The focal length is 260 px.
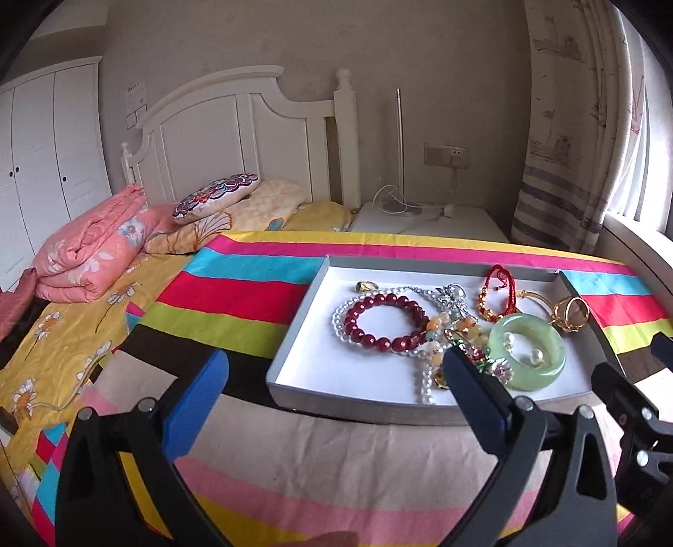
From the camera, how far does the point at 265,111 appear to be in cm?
90.6

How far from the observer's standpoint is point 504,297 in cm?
24.4

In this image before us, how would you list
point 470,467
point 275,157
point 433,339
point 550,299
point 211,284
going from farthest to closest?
point 275,157, point 211,284, point 550,299, point 433,339, point 470,467

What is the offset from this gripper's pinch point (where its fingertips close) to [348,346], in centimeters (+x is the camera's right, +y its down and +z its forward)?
(1.1, 2.3, 8.1)

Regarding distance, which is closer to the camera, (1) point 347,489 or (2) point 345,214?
(1) point 347,489

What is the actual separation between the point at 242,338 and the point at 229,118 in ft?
3.707

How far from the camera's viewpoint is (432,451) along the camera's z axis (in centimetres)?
13.0

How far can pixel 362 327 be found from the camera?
0.230 metres

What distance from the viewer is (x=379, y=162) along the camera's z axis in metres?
0.962

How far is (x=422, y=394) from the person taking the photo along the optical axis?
0.164 meters

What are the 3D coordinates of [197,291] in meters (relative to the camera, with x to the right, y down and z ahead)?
(-0.181, 0.019, 0.305)

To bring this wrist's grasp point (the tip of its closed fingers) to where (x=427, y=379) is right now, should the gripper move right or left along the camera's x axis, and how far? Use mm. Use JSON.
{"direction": "right", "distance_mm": 66}

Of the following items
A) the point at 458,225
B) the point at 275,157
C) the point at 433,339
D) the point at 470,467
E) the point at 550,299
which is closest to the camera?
the point at 470,467

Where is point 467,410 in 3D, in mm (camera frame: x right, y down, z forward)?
(50, 50, 80)

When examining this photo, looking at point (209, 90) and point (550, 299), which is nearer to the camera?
point (550, 299)

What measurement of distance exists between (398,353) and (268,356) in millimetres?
110

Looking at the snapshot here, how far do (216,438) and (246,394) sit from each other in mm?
44

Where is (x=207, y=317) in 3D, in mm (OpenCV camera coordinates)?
(-142, 45, 260)

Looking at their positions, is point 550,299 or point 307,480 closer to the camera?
point 307,480

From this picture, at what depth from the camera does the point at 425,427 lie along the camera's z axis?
0.479 feet

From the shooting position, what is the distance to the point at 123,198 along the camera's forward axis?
31.11 inches

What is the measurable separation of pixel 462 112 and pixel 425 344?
0.979 metres

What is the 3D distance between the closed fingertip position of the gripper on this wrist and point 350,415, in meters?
0.059

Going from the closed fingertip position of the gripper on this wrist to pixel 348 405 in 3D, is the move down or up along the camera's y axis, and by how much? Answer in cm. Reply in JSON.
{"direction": "down", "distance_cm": 4.4}

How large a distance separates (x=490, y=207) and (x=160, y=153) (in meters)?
1.726

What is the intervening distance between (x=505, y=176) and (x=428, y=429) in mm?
1073

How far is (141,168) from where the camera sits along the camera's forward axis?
1214 mm
